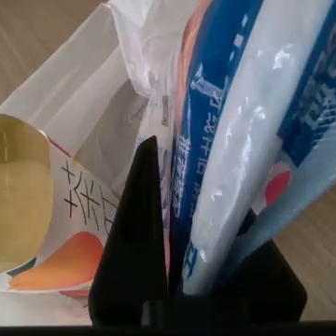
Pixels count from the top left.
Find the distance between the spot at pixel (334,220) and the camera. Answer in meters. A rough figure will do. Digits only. 0.20
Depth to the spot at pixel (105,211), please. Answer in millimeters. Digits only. 148
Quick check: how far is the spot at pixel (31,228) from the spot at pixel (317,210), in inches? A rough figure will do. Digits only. 7
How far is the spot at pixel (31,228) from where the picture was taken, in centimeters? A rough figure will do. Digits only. 10
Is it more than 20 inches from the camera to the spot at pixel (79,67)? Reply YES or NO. NO
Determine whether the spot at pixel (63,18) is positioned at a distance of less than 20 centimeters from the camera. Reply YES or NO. NO
